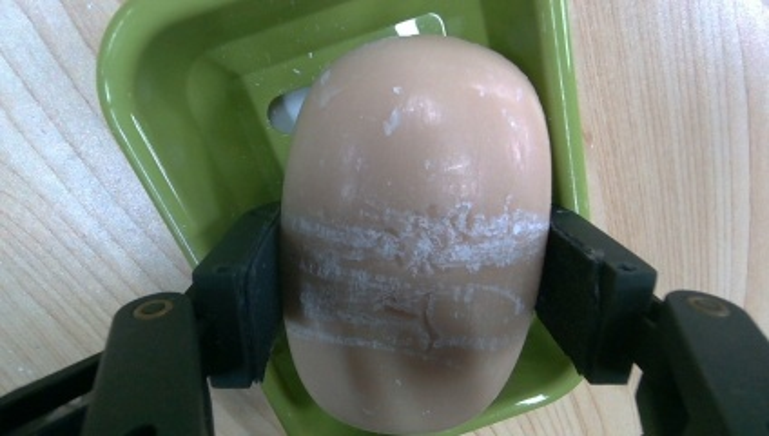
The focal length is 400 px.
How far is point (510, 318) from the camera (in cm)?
8.2
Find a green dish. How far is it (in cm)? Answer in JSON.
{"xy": [156, 118], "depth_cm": 7.6}
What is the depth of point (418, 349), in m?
0.08
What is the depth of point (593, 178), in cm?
13.1
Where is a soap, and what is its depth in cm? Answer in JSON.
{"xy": [414, 238], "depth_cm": 7.1}
